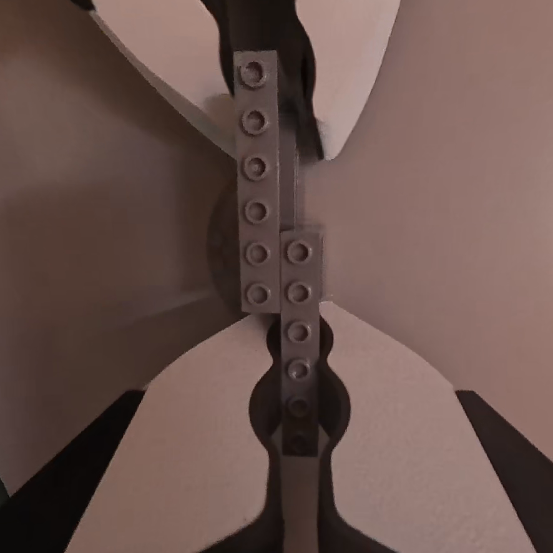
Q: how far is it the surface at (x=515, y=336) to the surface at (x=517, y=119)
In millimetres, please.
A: Close to 64 mm.
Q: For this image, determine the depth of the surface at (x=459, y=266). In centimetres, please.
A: Estimated at 15.5 cm.
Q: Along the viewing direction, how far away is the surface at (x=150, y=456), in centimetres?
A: 7.9 cm, roughly.
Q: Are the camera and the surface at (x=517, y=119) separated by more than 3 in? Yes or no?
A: yes
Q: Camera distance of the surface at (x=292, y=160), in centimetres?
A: The surface at (x=292, y=160) sits about 12.8 cm away.
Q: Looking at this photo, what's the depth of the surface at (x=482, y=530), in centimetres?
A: Somewhere near 6.4 cm.
